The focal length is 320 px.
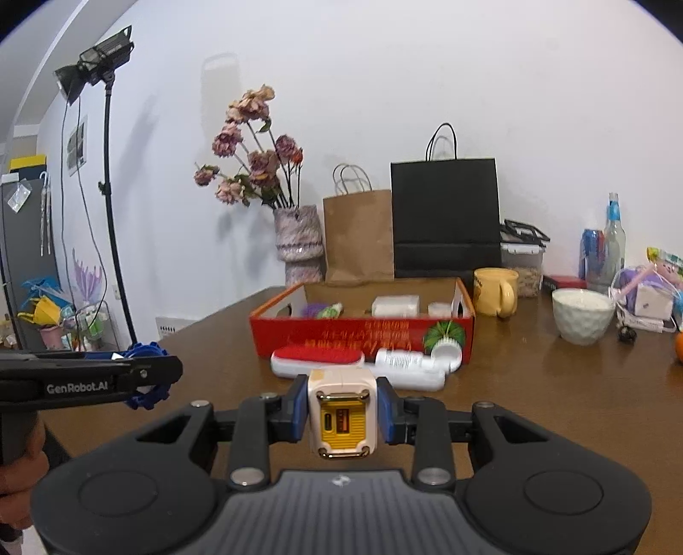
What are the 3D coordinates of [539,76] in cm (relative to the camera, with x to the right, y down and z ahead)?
(51.4, -60.6, 54.4)

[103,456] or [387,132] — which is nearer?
[103,456]

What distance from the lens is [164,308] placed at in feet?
4.36

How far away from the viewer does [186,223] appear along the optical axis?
1.13 m

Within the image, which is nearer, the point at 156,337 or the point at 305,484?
the point at 305,484

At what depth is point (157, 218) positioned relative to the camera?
118.6cm

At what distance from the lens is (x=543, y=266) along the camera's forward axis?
0.72 metres

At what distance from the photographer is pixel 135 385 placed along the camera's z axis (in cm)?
14.6

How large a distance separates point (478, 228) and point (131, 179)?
1498 millimetres

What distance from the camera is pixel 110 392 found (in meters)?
0.13

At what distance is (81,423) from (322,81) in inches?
39.25

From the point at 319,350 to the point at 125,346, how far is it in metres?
1.76

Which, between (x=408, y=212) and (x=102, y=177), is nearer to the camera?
(x=408, y=212)

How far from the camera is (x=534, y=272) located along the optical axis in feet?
2.11

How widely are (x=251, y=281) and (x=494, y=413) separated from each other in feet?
3.52

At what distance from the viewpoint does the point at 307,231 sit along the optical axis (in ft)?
2.73

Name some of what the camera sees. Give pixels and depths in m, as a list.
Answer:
- yellow mug [495,290]: 0.557 m
- red open cardboard box [363,337]: 0.434 m
- white bowl [583,316]: 0.379 m

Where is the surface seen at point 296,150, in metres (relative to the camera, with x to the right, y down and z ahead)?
(-0.113, -0.375, 0.688)
